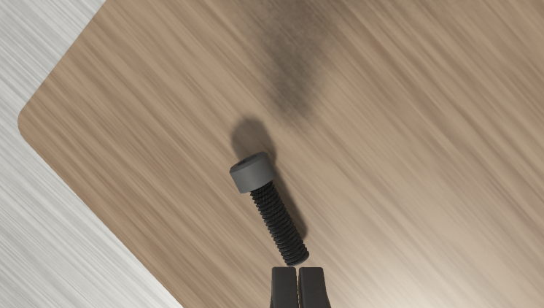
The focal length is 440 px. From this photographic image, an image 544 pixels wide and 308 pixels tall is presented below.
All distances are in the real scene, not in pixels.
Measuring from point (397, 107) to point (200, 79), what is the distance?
0.235 ft

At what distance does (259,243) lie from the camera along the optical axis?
179 millimetres

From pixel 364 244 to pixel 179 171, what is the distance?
0.08m

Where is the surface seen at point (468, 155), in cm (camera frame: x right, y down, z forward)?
(6.7, 0.0, 15.3)

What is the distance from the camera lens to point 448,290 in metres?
0.17

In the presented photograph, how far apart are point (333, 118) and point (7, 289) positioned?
0.591ft

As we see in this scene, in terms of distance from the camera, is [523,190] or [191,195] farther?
[191,195]

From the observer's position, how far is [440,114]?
0.15 m

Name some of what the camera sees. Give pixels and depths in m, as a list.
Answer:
- bolt (270, 205): 0.160 m

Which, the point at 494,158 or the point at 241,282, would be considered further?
the point at 241,282

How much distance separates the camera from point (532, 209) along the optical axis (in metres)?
0.15

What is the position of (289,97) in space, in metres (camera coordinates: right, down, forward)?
(0.006, -0.020, 0.160)

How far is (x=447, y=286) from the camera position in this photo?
6.56 inches

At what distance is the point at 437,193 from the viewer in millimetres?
158

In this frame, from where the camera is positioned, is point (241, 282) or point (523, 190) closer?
point (523, 190)

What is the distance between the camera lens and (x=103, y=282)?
0.661 ft

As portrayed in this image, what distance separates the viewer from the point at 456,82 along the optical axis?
147 mm

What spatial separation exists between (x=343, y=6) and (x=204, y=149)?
0.07 meters
